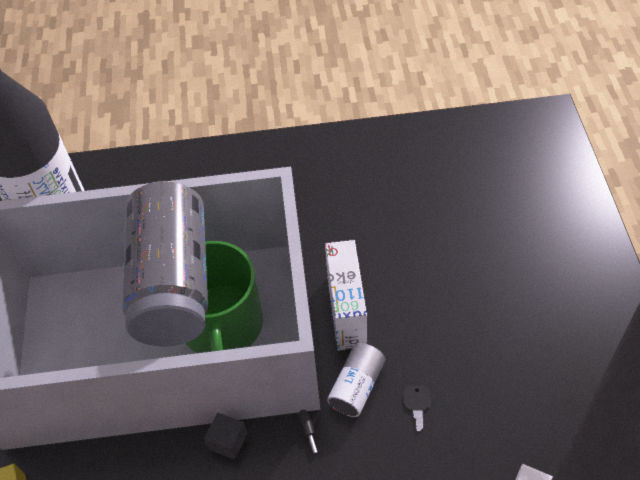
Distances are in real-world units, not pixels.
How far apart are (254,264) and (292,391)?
17.9 centimetres

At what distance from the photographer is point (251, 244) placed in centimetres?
87.3

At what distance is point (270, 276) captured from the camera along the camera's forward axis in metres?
0.861

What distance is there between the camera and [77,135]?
2.230 metres

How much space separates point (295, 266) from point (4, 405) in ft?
0.896

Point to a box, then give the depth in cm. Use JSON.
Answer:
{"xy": [346, 294], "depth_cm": 77.3}

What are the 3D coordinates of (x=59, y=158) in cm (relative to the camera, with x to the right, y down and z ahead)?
(-24.9, -7.8, 78.5)

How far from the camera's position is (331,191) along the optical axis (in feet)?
3.041

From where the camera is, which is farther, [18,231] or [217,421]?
[18,231]

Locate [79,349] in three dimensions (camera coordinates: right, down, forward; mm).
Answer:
(-240, 109, 822)

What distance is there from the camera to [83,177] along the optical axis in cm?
95.5

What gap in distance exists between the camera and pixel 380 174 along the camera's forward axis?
36.92 inches

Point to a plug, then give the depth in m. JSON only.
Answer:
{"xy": [308, 428], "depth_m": 0.756}

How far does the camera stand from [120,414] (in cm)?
73.5

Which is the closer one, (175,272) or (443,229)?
(175,272)

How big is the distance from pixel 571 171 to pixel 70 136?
1.630 meters

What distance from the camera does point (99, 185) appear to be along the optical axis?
37.30 inches

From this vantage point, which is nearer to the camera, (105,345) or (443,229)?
(105,345)

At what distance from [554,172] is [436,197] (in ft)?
0.455
